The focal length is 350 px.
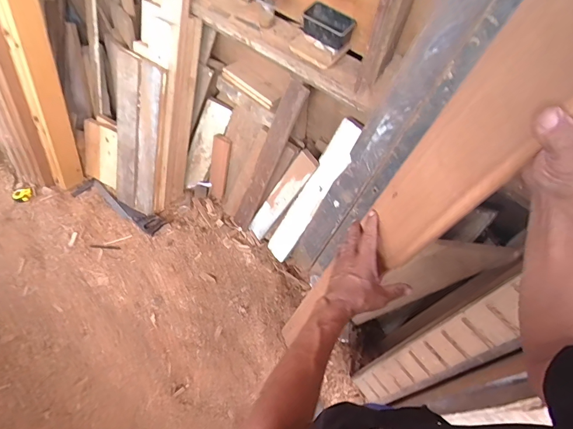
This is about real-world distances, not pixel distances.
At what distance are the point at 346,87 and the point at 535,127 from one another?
0.792 metres

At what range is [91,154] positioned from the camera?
1654 mm

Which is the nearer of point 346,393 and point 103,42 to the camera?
point 346,393

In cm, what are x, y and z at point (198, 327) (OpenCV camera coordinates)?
(-34.6, 44.5, 139.2)

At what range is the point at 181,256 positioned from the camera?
59.30 inches

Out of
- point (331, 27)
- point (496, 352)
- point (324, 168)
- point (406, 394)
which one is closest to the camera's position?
point (496, 352)

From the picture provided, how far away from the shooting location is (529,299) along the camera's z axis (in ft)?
1.436

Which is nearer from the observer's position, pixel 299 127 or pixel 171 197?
pixel 299 127

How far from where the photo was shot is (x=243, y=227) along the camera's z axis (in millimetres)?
1599

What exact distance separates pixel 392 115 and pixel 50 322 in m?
1.464

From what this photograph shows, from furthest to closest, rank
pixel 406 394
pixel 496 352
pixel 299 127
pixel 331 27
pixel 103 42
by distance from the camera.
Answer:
pixel 103 42 → pixel 299 127 → pixel 406 394 → pixel 331 27 → pixel 496 352

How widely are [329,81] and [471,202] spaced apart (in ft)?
2.384

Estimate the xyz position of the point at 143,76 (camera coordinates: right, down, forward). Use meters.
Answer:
(-0.508, -0.491, 1.258)

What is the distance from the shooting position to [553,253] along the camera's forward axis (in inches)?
14.93

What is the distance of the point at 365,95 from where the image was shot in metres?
0.988

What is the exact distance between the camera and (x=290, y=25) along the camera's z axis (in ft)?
3.672

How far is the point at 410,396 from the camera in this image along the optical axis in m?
1.103

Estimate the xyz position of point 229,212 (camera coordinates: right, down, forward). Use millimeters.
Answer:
(-266, -9, 1636)

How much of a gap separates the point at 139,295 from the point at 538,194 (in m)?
1.421

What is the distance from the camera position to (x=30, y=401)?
4.146 ft

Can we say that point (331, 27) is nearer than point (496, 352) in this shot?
No

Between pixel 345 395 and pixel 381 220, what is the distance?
1.001 m

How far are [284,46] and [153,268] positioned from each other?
1010 mm
